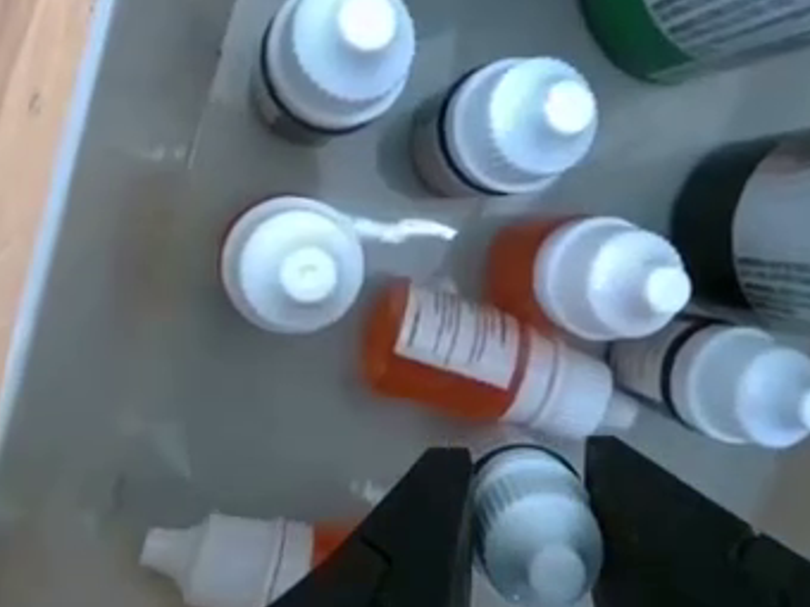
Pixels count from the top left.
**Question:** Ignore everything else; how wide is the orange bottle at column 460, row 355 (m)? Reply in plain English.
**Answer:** Something like 0.018 metres.

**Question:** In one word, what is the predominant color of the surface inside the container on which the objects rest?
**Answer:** Gray

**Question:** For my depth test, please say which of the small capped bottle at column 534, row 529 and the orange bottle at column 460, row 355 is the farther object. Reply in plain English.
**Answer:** The orange bottle sits farther back.

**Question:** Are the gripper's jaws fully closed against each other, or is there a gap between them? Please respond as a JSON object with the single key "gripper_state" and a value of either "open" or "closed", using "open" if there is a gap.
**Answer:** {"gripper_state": "open"}

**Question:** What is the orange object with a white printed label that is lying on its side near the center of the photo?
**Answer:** A small dropper-style bottle

